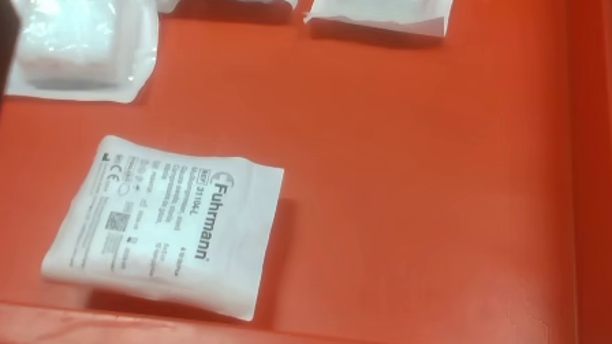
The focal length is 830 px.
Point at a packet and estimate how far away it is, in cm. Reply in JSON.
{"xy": [161, 225], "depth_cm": 34.4}
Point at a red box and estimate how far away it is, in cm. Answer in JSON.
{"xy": [480, 296], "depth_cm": 35.6}
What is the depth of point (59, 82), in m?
0.42
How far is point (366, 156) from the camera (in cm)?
39.5
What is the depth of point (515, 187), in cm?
38.4
